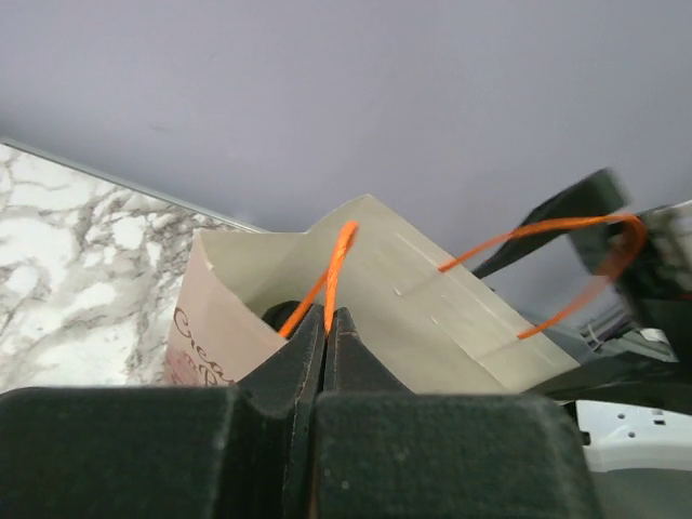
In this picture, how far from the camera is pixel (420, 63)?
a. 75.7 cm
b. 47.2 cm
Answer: b
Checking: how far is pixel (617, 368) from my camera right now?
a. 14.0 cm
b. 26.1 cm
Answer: b
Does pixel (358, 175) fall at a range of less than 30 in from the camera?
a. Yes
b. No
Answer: a
